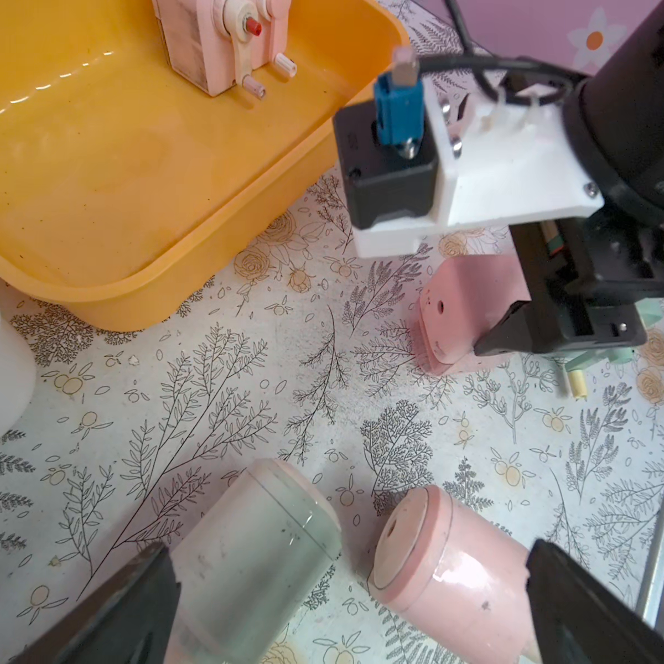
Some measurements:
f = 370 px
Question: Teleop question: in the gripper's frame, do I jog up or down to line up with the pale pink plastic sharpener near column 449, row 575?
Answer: down

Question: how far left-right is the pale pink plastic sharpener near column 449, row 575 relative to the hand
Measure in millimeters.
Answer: right: 36

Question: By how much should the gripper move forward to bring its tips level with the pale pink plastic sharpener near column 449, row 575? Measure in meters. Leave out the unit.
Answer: 0.030

